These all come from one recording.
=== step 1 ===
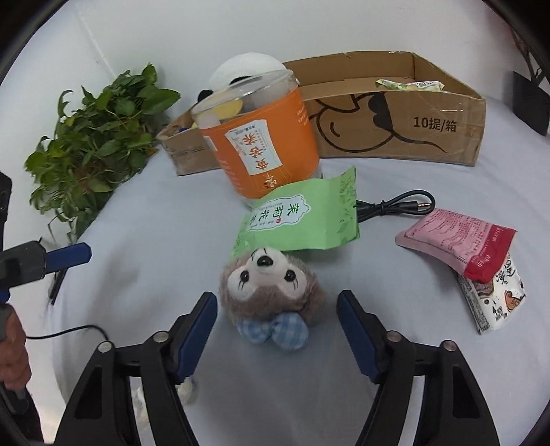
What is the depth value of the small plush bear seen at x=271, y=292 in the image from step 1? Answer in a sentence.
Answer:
Relative to the camera, the small plush bear seen at x=271, y=292 in the image from step 1 sits at a depth of 10 cm.
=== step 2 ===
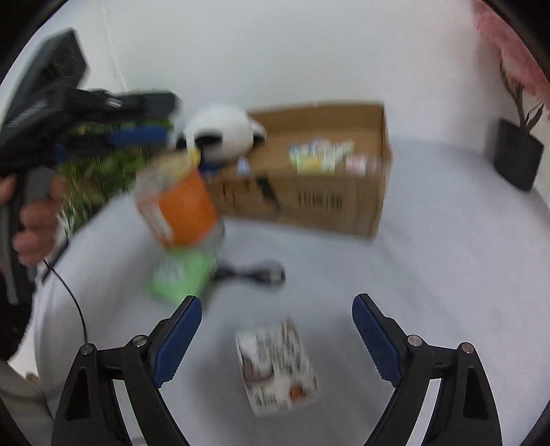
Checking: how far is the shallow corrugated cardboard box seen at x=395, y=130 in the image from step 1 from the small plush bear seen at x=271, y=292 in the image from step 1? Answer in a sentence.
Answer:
Going straight from the shallow corrugated cardboard box seen at x=395, y=130 in the image from step 1 to the small plush bear seen at x=271, y=292 in the image from step 1 covers 17 cm.
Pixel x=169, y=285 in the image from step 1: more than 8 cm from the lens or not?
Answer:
yep
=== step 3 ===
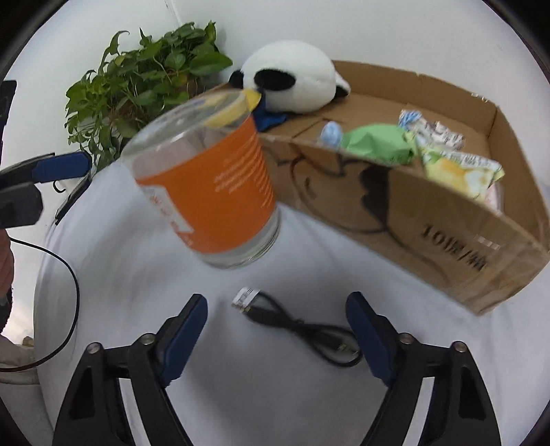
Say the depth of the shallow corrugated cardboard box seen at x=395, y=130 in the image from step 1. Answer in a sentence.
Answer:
The depth of the shallow corrugated cardboard box seen at x=395, y=130 in the image from step 1 is 15 cm.
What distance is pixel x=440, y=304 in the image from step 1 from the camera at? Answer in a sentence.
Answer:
The range from the camera to pixel x=440, y=304 in the image from step 1 is 10 cm.
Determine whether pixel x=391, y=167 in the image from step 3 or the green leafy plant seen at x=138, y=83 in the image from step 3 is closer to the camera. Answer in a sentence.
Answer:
Out of pixel x=391, y=167 in the image from step 3 and the green leafy plant seen at x=138, y=83 in the image from step 3, closest to the camera is pixel x=391, y=167 in the image from step 3.
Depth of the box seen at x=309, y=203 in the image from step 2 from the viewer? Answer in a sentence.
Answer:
The distance between the camera and the box seen at x=309, y=203 in the image from step 2 comes out to 21 cm.
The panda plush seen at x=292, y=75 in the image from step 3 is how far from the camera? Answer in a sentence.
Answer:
From the look of it, the panda plush seen at x=292, y=75 in the image from step 3 is 21 cm from the camera.
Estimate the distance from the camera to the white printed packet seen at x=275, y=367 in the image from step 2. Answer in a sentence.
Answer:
The distance between the lens and the white printed packet seen at x=275, y=367 in the image from step 2 is 14 cm.
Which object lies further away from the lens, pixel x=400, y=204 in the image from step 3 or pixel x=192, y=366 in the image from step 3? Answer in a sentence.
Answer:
Ranking pixel x=400, y=204 in the image from step 3 and pixel x=192, y=366 in the image from step 3 by depth, the farther comes out as pixel x=192, y=366 in the image from step 3.
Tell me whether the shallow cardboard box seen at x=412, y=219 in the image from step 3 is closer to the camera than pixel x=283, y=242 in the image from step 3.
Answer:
yep
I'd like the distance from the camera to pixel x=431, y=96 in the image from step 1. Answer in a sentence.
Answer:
The z-distance from the camera to pixel x=431, y=96 in the image from step 1 is 11 cm.
